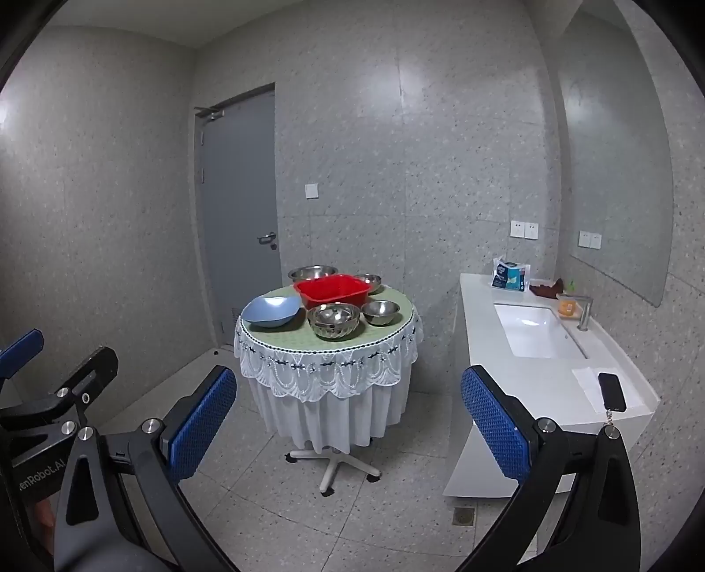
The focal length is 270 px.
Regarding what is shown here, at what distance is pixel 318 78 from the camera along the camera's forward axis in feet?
4.273

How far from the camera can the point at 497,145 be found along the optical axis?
114.0cm

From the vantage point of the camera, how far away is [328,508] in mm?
966

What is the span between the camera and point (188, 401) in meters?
0.080

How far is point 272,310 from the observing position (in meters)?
0.849

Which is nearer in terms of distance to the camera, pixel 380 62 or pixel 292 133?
pixel 380 62

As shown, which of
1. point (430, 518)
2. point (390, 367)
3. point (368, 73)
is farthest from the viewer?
point (368, 73)

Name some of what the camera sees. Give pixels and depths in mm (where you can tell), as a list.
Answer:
- blue bowl (272,311)
- round table (387,341): 720 mm

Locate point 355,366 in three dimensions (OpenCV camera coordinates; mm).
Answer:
(19, 190, 682)

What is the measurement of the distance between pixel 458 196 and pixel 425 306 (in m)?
0.672

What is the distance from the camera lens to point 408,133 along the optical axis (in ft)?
4.207

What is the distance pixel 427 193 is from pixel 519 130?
0.665 metres

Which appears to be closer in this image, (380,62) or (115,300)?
(380,62)

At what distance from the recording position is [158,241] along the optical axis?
170.8 centimetres

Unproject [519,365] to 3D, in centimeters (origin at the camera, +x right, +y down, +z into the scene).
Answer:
(49.3, 21.2, 65.7)

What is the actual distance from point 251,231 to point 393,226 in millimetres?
1041

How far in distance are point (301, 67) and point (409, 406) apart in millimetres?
2306

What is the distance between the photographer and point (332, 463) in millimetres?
1137
